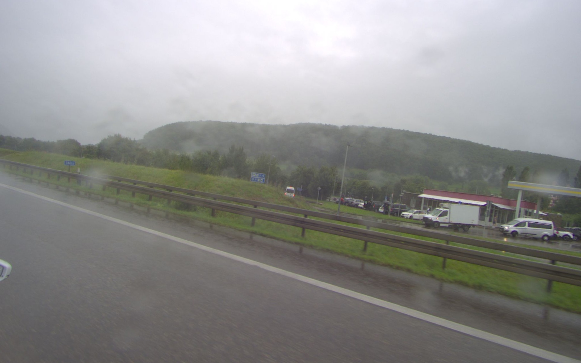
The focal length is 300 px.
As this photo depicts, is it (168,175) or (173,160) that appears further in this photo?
(173,160)

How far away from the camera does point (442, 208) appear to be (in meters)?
35.1

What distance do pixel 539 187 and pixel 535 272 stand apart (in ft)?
157

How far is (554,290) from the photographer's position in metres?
6.26

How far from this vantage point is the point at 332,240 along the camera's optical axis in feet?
34.9

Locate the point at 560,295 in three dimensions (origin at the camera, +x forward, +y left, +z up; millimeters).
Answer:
(6320, -5681, -2158)

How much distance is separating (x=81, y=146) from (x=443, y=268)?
20001mm

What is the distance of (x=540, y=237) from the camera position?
1362 inches

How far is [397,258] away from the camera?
8.07 metres

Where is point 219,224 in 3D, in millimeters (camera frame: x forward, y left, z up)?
(10207, 2483, -1141)

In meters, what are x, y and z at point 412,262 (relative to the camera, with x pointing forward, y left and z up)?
(7.61, -3.09, -1.79)

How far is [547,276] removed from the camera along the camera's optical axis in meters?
6.09

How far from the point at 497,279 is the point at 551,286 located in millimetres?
1673

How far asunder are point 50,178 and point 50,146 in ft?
13.7

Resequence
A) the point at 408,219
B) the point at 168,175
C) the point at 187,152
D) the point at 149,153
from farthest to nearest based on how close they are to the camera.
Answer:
1. the point at 149,153
2. the point at 187,152
3. the point at 408,219
4. the point at 168,175

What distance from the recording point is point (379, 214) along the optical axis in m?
43.9

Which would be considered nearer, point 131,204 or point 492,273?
point 492,273

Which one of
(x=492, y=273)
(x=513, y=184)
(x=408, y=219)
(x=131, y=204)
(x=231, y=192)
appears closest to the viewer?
(x=492, y=273)

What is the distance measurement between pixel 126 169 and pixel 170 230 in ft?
50.3

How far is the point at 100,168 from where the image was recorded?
2152 centimetres

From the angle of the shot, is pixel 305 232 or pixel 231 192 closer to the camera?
pixel 305 232

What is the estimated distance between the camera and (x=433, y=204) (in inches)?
2119

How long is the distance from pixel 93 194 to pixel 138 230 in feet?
30.5
